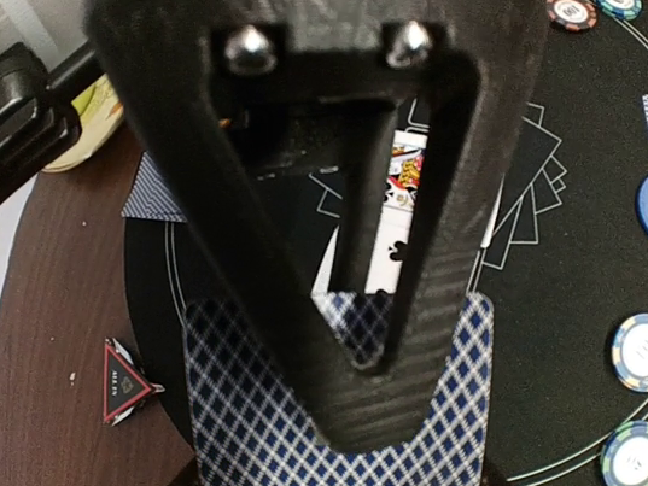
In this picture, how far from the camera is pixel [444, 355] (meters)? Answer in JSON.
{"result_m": 0.063}
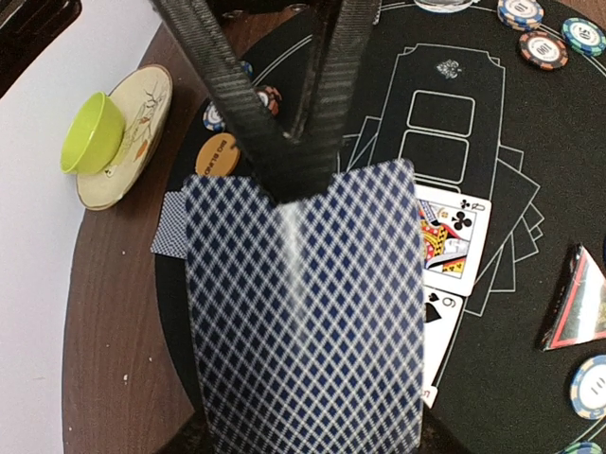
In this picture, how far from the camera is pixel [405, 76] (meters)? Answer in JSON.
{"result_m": 0.219}
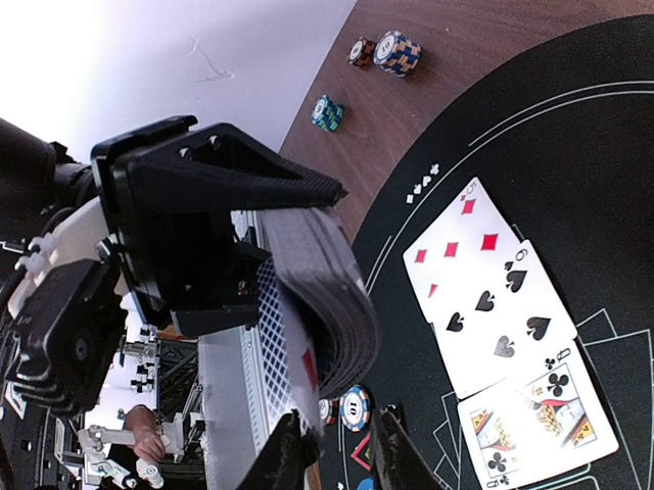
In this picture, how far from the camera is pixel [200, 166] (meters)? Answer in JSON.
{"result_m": 0.121}
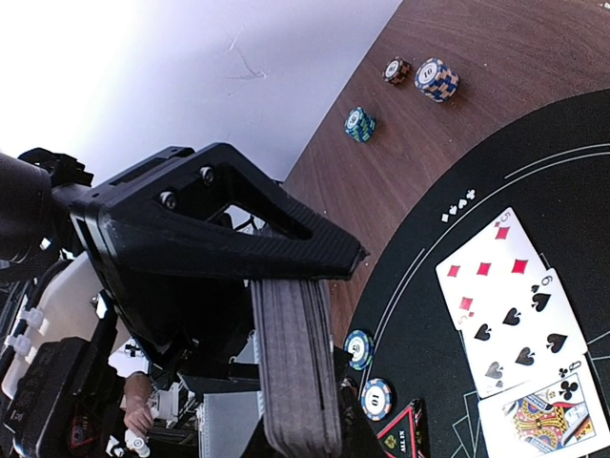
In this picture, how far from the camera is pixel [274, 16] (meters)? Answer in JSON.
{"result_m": 0.480}
